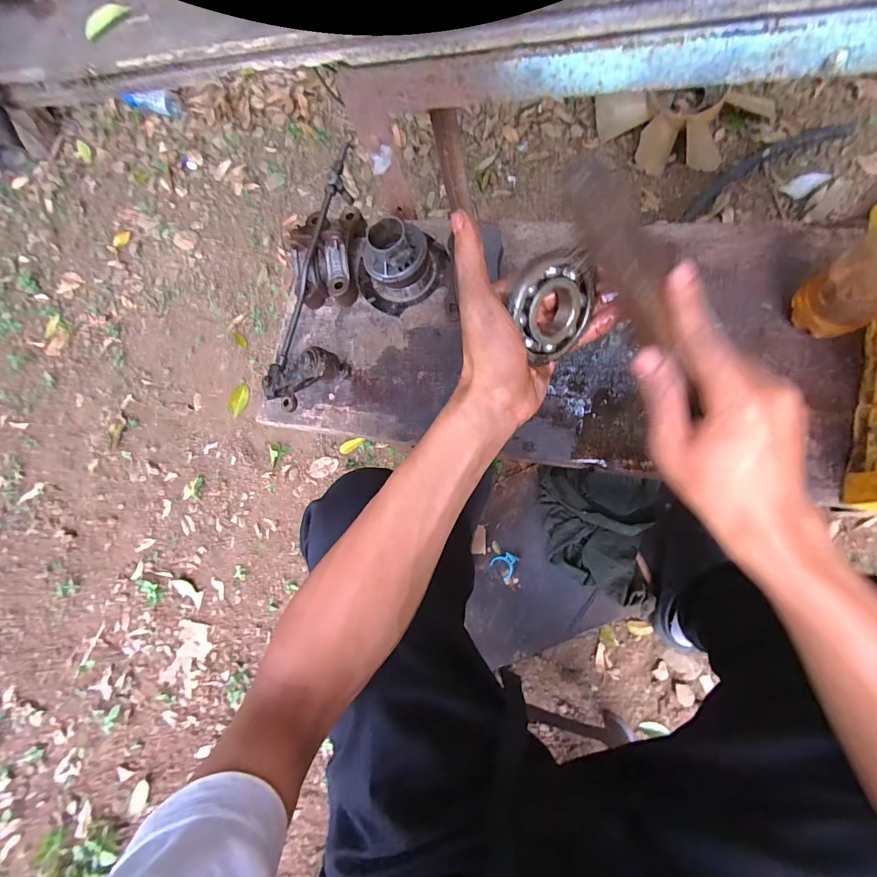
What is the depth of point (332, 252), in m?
0.46
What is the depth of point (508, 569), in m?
0.80
